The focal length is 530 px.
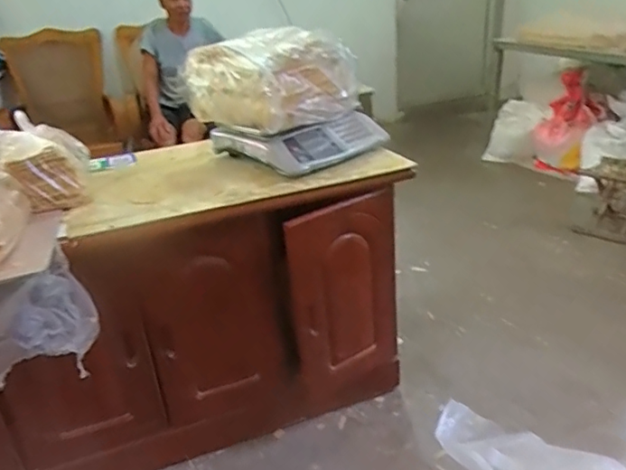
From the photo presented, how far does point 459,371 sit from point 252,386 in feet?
2.067

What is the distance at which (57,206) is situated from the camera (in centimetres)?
113.9

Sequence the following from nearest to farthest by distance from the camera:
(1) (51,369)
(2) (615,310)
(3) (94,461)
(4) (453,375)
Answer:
(1) (51,369) → (3) (94,461) → (4) (453,375) → (2) (615,310)

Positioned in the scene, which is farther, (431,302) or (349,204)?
(431,302)

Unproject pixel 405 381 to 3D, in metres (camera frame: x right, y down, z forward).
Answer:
(0.274, 0.437, 1.580)

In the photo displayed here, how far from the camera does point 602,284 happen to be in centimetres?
187.6

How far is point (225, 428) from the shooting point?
1363 millimetres

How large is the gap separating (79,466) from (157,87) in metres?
1.981

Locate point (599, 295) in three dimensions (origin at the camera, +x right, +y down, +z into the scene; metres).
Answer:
(0.999, 0.210, 1.853)

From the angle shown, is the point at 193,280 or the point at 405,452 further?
the point at 405,452

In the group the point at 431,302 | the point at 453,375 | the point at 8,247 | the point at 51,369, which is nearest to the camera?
the point at 8,247

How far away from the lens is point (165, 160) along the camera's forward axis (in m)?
1.428

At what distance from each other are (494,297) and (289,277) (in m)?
1.092

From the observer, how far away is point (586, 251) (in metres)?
2.257

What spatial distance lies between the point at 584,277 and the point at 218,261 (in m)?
1.421

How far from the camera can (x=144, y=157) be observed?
1459 millimetres

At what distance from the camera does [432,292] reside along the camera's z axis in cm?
221.2

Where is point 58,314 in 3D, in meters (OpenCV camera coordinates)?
(-0.439, 0.136, 0.917)

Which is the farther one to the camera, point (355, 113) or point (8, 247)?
point (355, 113)

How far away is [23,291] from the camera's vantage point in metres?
0.873

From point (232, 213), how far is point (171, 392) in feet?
1.557

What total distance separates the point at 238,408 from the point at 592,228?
1718mm

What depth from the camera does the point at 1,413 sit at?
114.6 cm
